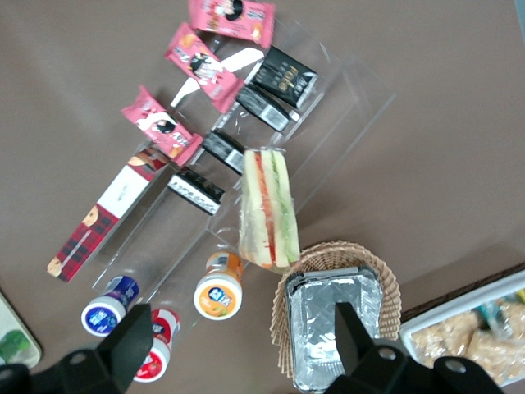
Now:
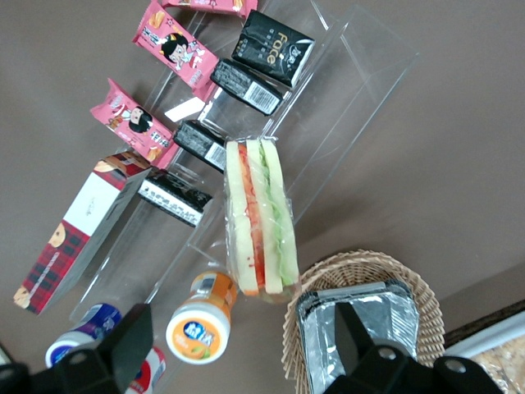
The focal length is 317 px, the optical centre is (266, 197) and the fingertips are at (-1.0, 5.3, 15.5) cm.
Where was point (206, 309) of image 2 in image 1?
[226, 279]
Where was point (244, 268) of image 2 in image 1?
[262, 248]
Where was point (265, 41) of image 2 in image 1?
[278, 71]
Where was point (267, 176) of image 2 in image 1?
[277, 180]
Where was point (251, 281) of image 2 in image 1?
[266, 258]
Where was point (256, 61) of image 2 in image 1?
[270, 86]
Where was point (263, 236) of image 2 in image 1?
[274, 225]
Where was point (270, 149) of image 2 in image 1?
[279, 159]
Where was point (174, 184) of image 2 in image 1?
[197, 179]
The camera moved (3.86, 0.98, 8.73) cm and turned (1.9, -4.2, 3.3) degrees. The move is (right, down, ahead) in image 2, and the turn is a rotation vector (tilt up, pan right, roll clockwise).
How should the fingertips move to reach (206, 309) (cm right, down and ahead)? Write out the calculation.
In image 1: (226, 279)
Lens distortion: small
Corrected for the turn = (226, 279) rotated by (-1.9, 4.2, -3.3) degrees = (254, 291)
Shift in x = 254 - 206 = 48 px
Pixels from centre = 254 - 266 = -12 px
Depth = (focal length * move right - pixels from centre * move ahead) / shift = (317 * 3.86 - (-12) * 8.73) / 48 = (1223.62 - (-104.76)) / 48 = 1328.38 / 48 = 27.7 cm
Right of the camera = (x - centre x) * depth / focal length = (206 - 266) * 27.7 / 317 = -5.2 cm
Down from the camera = (y - centre y) * depth / focal length = (309 - 197) * 27.7 / 317 = 9.8 cm
From the fingertips = (right, down, depth) - fingertips = (-5.2, 9.8, 27.7) - (-1.0, 5.3, 15.5) = (-4.2, 4.5, 12.2) cm
Between the fingers? no
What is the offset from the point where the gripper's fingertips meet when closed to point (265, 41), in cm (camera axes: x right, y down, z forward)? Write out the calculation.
In image 1: (278, 71)
Lens distortion: small
Corrected for the turn = (278, 71) rotated by (-1.9, 4.2, -3.3) degrees = (294, 81)
Shift in y = 81 - 41 = 40 px
Pixels from centre = 81 - 197 = -116 px
Depth = (focal length * move down - pixels from centre * move ahead) / shift = (317 * 0.98 - (-116) * 8.73) / 40 = (310.66 - (-1012.68)) / 40 = 1323.34 / 40 = 33.1 cm
Right of the camera: about -0.1 cm
Down from the camera: about -16.4 cm
From the fingertips = (right, down, depth) - fingertips = (-0.1, -16.4, 33.1) - (-1.0, 5.3, 15.5) = (0.9, -21.7, 17.6) cm
Between the fingers? no
